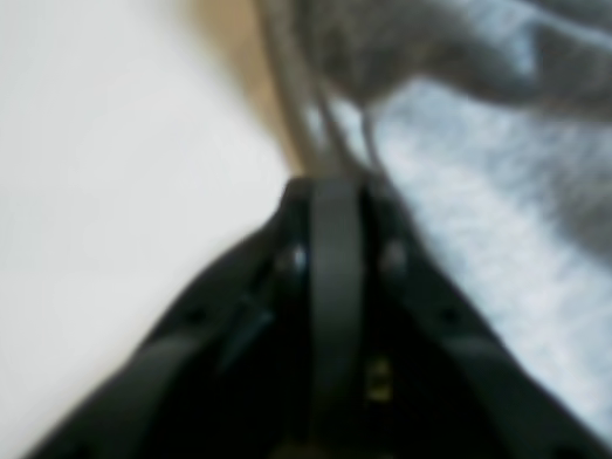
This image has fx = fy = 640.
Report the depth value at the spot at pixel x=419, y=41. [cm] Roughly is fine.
Roughly 13 centimeters.
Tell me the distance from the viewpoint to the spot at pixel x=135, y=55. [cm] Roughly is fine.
Roughly 14 centimeters.
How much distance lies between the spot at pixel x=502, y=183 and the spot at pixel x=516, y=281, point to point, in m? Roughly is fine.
Roughly 0.02 meters.
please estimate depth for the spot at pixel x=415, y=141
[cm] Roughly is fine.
Roughly 12 centimeters.
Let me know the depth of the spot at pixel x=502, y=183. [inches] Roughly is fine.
Roughly 5 inches.
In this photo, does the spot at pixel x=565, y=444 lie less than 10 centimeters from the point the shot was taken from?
Yes.
